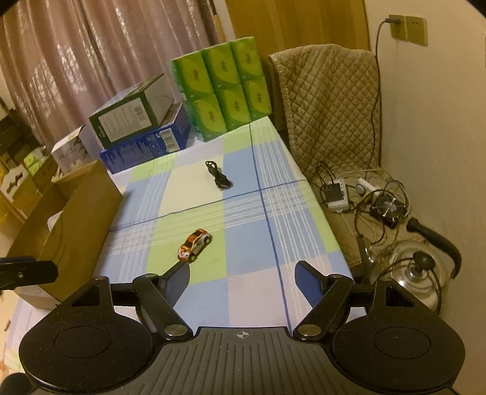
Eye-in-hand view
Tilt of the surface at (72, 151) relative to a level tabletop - 90°
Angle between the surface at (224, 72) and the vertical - 0°
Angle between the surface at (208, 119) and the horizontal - 88°
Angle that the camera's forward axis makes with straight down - 50°
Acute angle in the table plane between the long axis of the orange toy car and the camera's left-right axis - 55°
